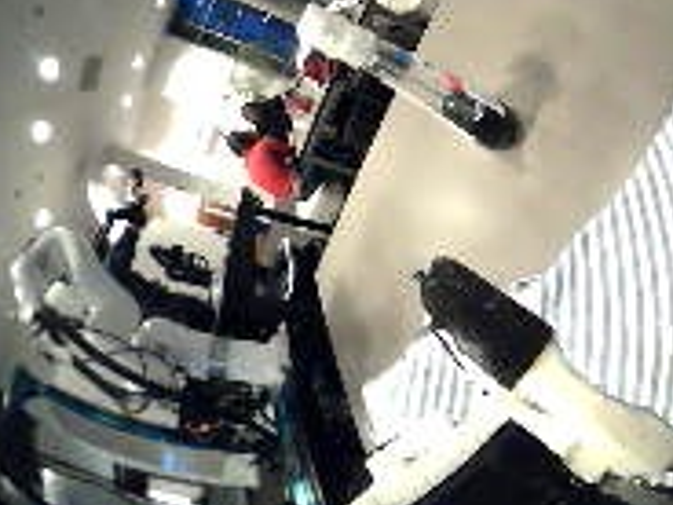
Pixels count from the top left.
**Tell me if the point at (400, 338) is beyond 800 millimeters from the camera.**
nope

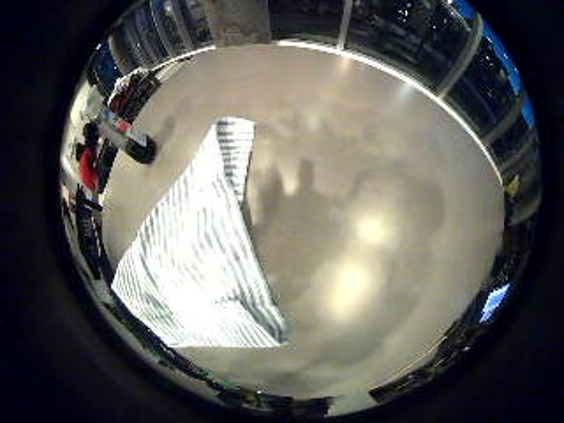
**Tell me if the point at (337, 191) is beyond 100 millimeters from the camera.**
yep

